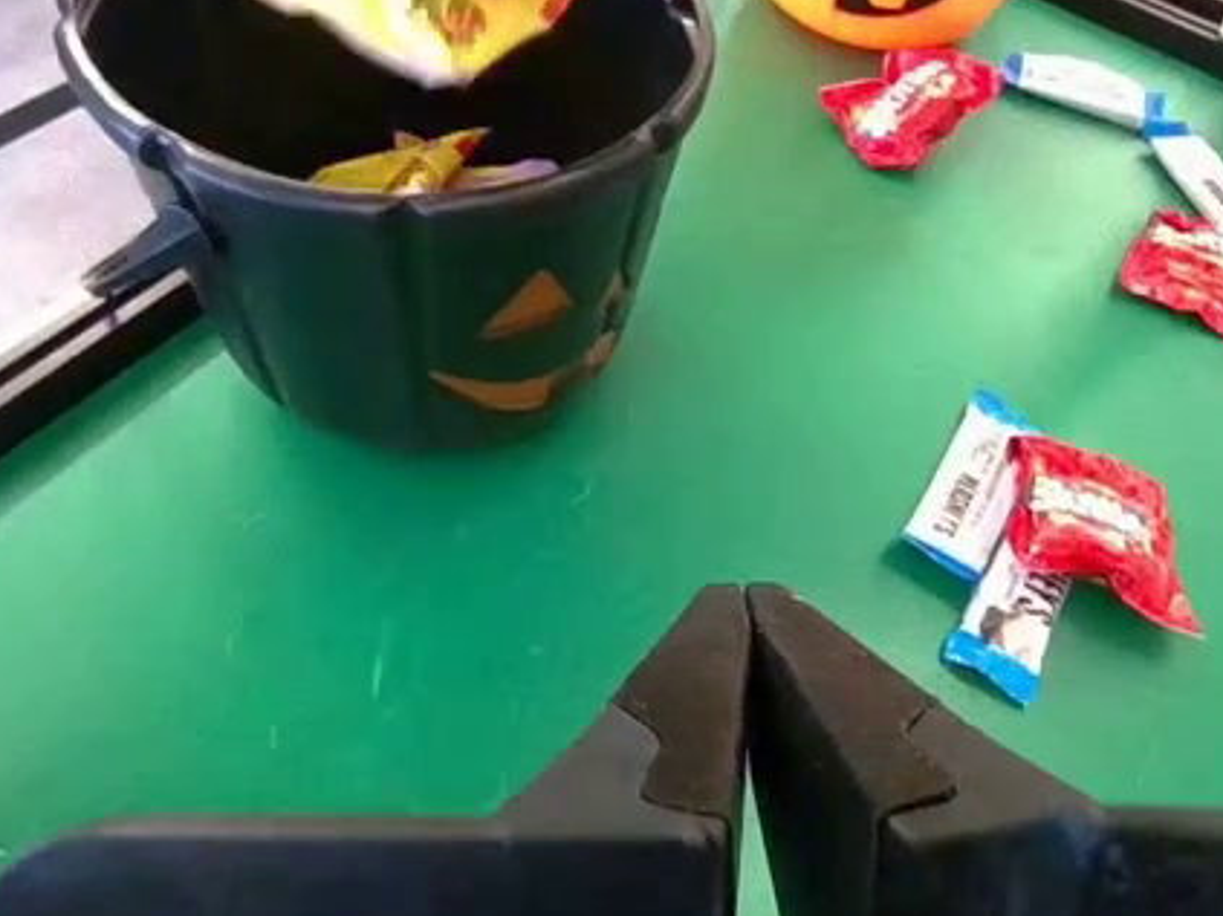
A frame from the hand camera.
Ignore everything else; how wide is the red packet at [900, 111]? Give it in centimetres.
Answer: Around 7.4 cm
I'm trying to tell which is farther from the camera, the red packet at [900, 111] or the yellow candy packet at [432, 1].
Answer: The red packet
